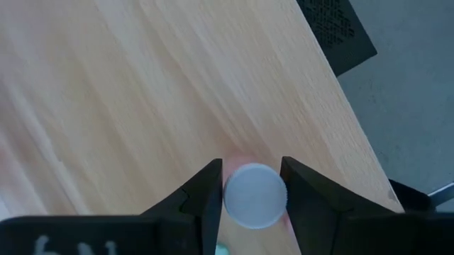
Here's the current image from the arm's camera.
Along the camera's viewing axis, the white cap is 8.9 centimeters out.
